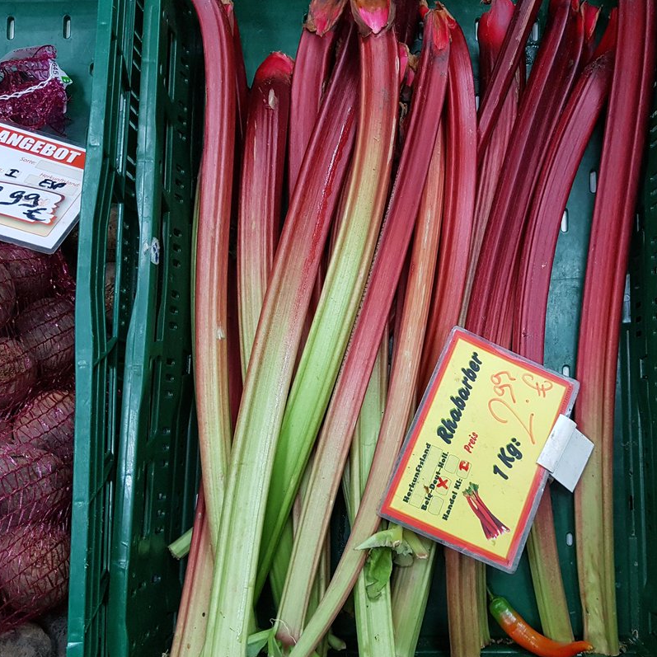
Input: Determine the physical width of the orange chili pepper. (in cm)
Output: 1.7 cm
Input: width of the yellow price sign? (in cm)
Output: 10.2 cm
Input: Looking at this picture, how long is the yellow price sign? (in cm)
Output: 14.7 cm
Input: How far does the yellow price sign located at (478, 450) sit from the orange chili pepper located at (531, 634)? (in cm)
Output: 15.6 cm
